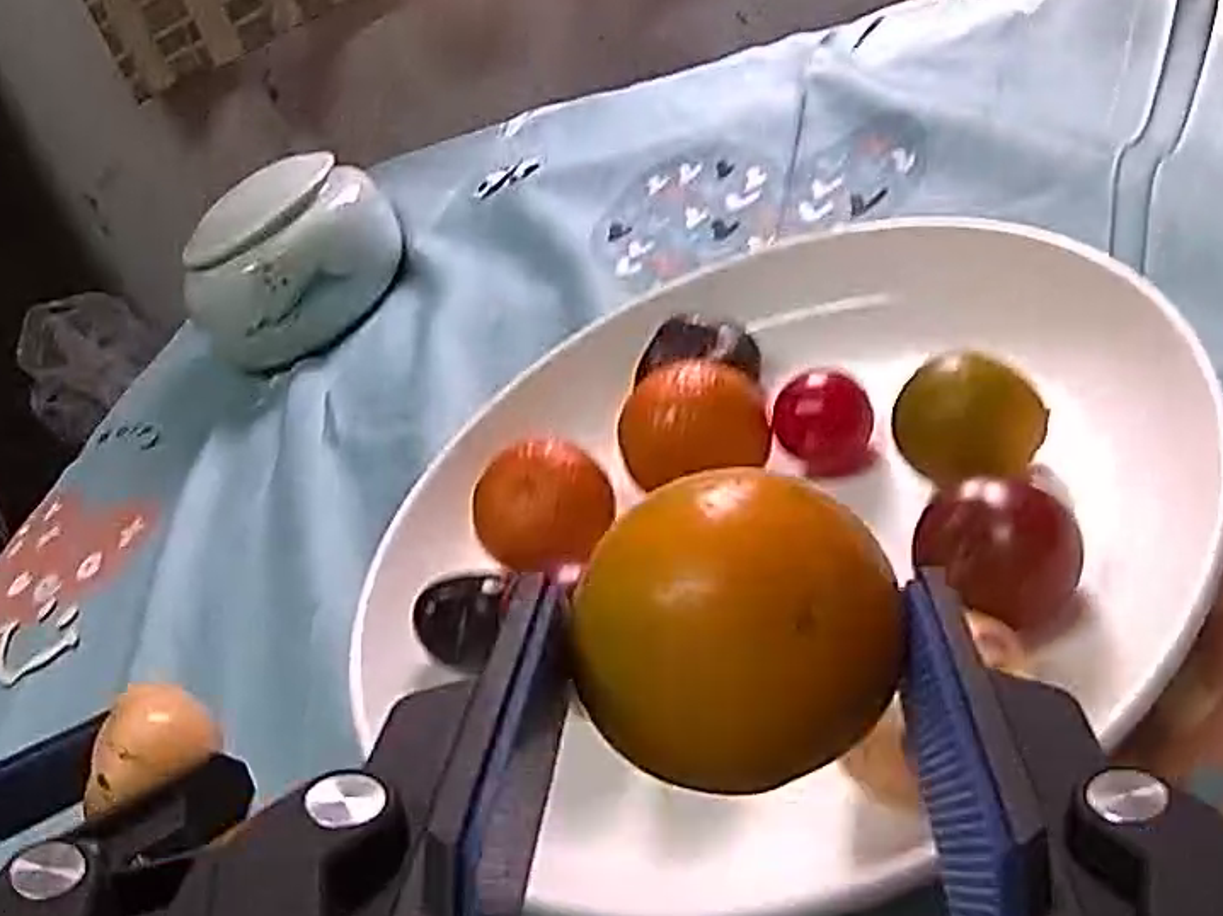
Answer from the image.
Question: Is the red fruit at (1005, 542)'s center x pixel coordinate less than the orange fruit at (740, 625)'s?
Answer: no

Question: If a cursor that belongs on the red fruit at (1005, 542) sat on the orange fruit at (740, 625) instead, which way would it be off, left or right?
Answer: left

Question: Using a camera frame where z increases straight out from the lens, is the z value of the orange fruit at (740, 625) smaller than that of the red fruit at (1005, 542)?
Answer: yes

